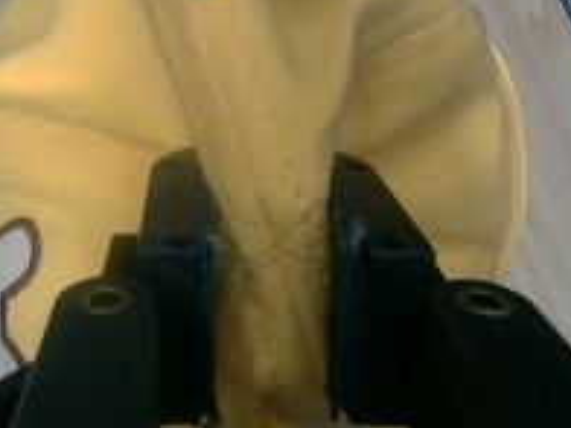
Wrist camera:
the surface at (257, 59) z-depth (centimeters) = 9
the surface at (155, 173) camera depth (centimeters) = 9
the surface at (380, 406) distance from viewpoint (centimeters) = 9
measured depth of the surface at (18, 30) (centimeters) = 12
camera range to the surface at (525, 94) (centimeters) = 44
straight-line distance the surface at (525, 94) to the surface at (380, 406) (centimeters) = 39
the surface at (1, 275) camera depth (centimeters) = 10
